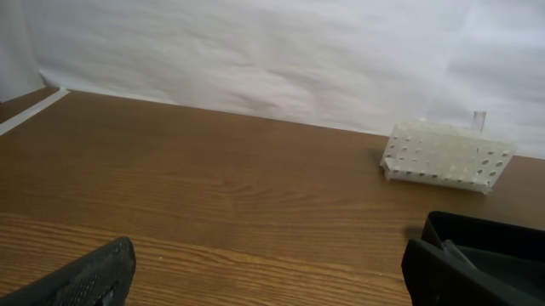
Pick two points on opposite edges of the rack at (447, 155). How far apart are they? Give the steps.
Physical size ≈ 19.3 cm
Edges: (388, 138), (511, 157)
Size in pixels = √((511 − 388)² + (157 − 138)²) = 124 px
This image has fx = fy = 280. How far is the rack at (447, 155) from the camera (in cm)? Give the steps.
Distance from the camera = focal length × physical size ÷ size in pixels = 280 × 19.3 ÷ 124 = 43.6 cm
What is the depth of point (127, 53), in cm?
60.1
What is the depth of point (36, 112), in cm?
53.4
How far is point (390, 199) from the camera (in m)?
0.427
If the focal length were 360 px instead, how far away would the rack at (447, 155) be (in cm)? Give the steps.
Distance from the camera = focal length × physical size ÷ size in pixels = 360 × 19.3 ÷ 124 = 56.0 cm
